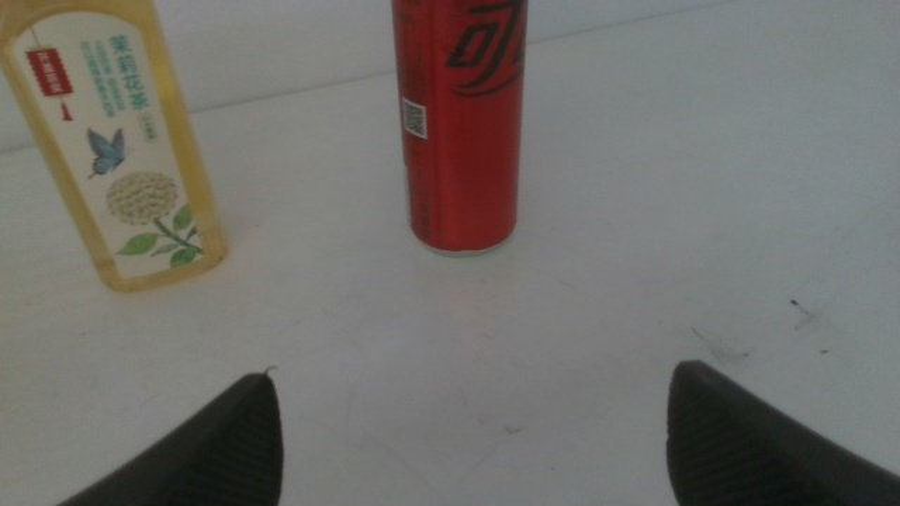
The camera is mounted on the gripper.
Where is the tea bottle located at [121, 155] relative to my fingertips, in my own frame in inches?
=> It's 5.4 inches to the left, 0.6 inches up and 6.3 inches forward.
